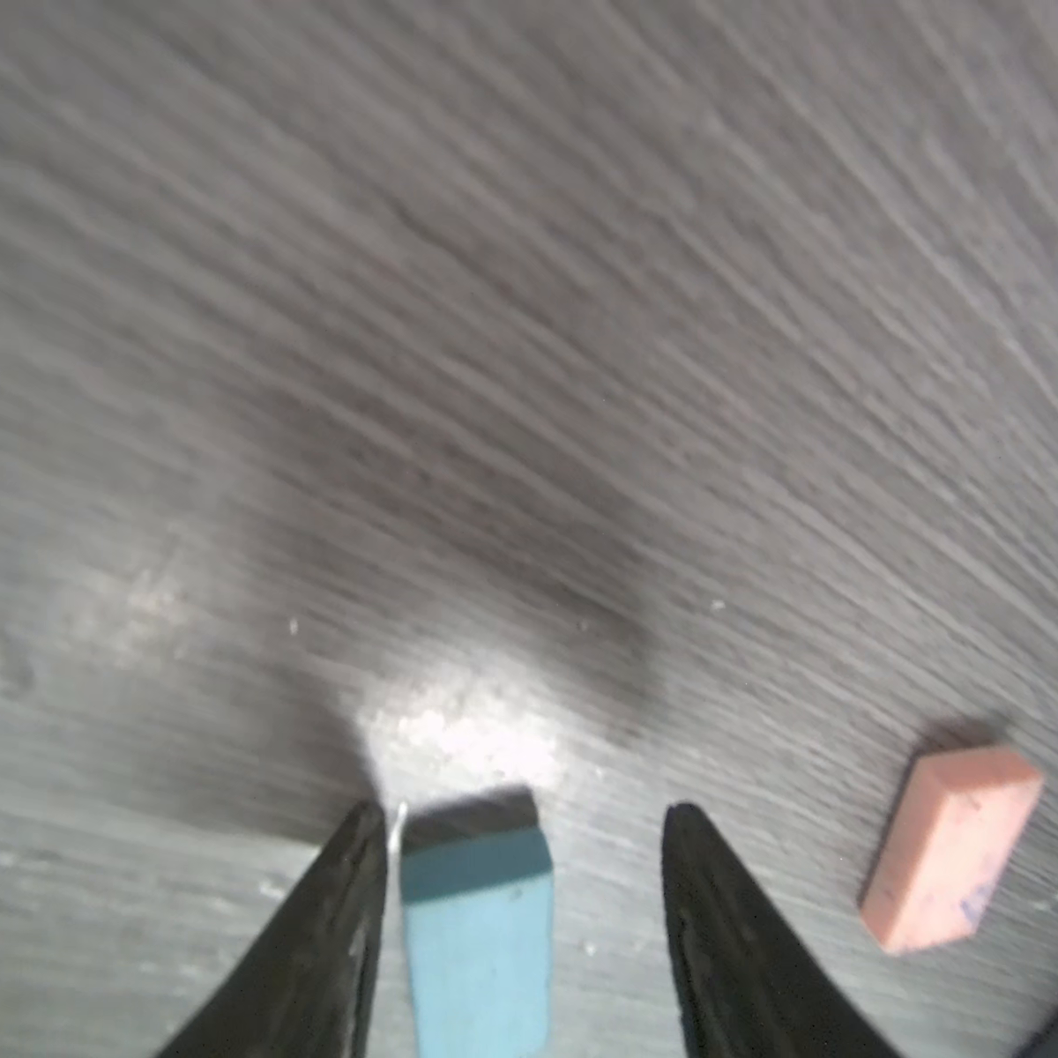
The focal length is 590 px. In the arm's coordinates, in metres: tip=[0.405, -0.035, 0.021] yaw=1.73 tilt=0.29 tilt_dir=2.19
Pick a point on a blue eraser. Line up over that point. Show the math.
Blue eraser: pixel (477, 887)
Spot straight below the gripper: (506, 817)
Error right in the picture ≈ -0.007 m
Error up in the picture ≈ -0.005 m
Picture right, in the arm's axes = (cos(yaw), sin(yaw)) = (cos(1.73), sin(1.73)) = (-0.159, 0.987)
Picture up, in the arm's axes = (-sin(yaw), cos(yaw)) = (-0.987, -0.159)
Move = error right × picture right + error up × picture up = -0.007 × (-0.159, 0.987) + (-0.005) × (-0.987, -0.159) = (0.006, -0.006) m
Goal = tip + move = (0.405, -0.035) + (0.006, -0.006) = (0.411, -0.041) m
Distance to move = √(0.006² + (-0.006)²) = 0.008 m
Already lined up (within 0.02 m)? 0.008 < 0.02, so yes
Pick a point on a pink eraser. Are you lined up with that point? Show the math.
Pink eraser: pixel (971, 795)
Spot straight below the gripper: (506, 817)
Error right in the picture ≈ 0.092 m
Error up in the picture ≈ -0.010 m (as if seen from straight overhead; perspective puts the point's pixel above the landing spot)
Picture right, in the arm's axes = (cos(yaw), sin(yaw)) = (cos(1.73), sin(1.73)) = (-0.159, 0.987)
Picture up, in the arm's axes = (-sin(yaw), cos(yaw)) = (-0.987, -0.159)
Move = error right × picture right + error up × picture up = 0.092 × (-0.159, 0.987) + (-0.010) × (-0.987, -0.159) = (-0.005, 0.092) m
Goal = tip + move = (0.405, -0.035) + (-0.005, 0.092) = (0.400, 0.057) m
Distance to move = √((-0.005)² + 0.092²) = 0.092 m
Lined up (within 0.02 m)? 0.092 ≥ 0.02, so no
